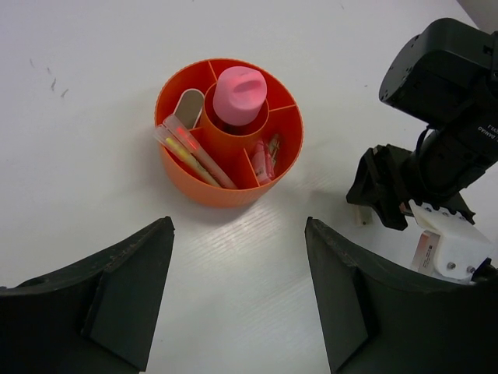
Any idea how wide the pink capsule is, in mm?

Something like 43 mm.

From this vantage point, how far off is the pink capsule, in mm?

Its depth is about 253 mm.

